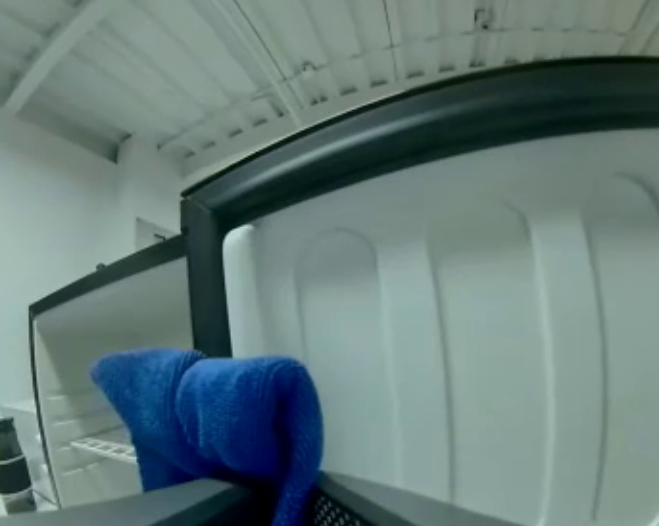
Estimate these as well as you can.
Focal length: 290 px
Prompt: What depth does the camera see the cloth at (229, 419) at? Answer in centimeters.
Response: 7.8 cm

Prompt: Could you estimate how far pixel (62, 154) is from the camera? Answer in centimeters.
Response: 157.7 cm

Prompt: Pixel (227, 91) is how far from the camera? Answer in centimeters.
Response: 198.2 cm

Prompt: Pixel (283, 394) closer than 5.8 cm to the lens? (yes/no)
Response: No

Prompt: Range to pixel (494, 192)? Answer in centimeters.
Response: 10.7 cm

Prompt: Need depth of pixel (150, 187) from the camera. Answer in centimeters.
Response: 214.7 cm

